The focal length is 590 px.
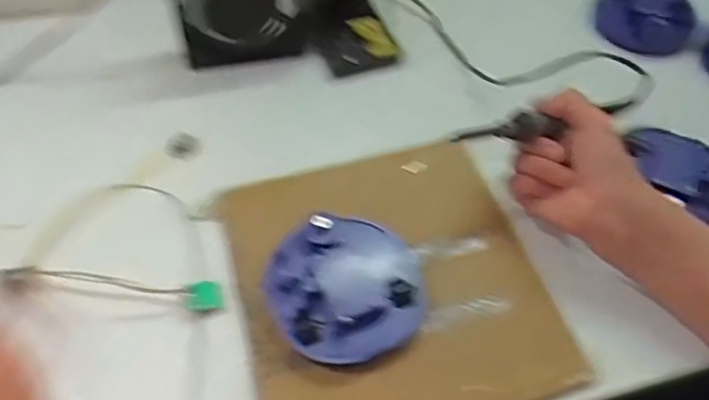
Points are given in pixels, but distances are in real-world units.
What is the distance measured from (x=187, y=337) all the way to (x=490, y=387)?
20.9cm

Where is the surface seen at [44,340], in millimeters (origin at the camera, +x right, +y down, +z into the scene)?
(-211, 96, 403)

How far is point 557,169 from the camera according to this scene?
432mm

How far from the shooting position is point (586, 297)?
0.442 metres

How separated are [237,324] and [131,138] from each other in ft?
0.712

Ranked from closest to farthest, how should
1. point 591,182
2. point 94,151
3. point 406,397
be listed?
point 406,397, point 591,182, point 94,151

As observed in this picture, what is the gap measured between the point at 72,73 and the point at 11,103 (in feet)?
0.187

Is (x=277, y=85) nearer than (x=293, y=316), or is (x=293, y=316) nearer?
(x=293, y=316)

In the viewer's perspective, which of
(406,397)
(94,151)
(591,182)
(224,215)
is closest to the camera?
(406,397)

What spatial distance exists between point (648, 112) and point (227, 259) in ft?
1.242

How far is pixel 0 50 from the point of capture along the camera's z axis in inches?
21.55

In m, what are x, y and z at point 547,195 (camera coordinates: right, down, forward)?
(0.143, -0.003, 0.438)

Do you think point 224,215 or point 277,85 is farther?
point 277,85

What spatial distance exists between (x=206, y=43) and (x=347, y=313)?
1.003 feet

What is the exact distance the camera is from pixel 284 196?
0.489 meters

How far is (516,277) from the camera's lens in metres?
0.440

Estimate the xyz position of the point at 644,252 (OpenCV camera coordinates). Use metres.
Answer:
(0.197, 0.035, 0.402)

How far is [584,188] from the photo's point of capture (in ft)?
1.394

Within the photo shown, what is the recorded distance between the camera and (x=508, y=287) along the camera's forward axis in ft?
1.424

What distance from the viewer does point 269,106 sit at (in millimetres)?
555

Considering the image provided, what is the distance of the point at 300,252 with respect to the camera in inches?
16.47

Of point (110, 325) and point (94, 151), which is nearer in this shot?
point (110, 325)

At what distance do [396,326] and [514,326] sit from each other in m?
0.086
